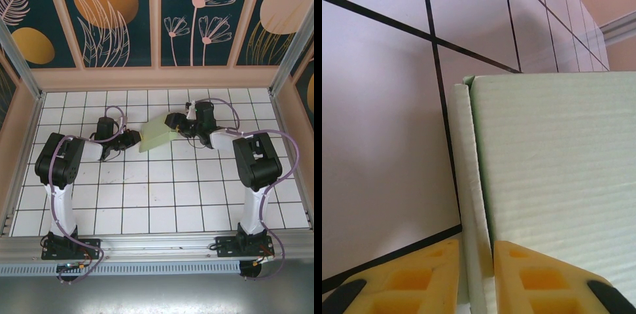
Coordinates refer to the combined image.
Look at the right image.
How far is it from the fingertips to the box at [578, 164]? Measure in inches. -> 2
